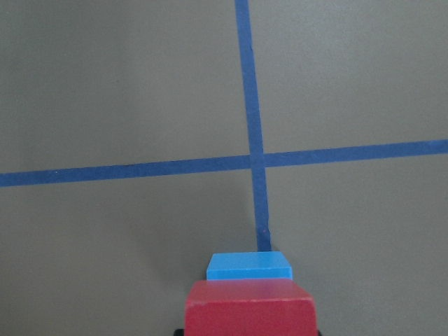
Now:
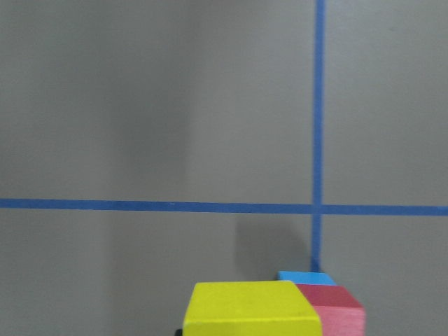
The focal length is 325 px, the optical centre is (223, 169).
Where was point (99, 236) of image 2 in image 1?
out of view
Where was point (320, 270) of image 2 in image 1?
[272, 247]
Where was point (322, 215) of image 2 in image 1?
[265, 169]
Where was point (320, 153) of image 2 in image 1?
[255, 83]
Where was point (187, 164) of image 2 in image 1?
[73, 115]
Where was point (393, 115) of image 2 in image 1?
[350, 23]
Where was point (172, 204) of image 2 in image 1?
[56, 173]
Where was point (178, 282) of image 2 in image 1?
[72, 283]
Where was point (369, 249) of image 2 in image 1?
[337, 210]
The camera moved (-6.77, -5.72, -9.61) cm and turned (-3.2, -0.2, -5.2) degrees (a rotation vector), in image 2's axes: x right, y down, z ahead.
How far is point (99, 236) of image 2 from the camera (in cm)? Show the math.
In image 1: out of view, so can't triangulate
Estimated depth ≈ 33.5 cm
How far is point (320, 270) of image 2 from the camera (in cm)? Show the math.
In image 1: (272, 247)
Lens distortion: small
With the camera's turn undone = (272, 247) rotated by (3.2, 0.2, 5.2) degrees = (266, 232)
Disparity in x = 266 - 320 = -54 px
Pixels from centre = 266 - 223 = 43 px
Depth = (focal length · move right - pixels from centre · move ahead) / disparity = (325 · (-6.77) - 43 · (-9.61)) / (-54) = (-2200.25 - (-413.23)) / (-54) = -1787.02 / (-54) = 33.1 cm
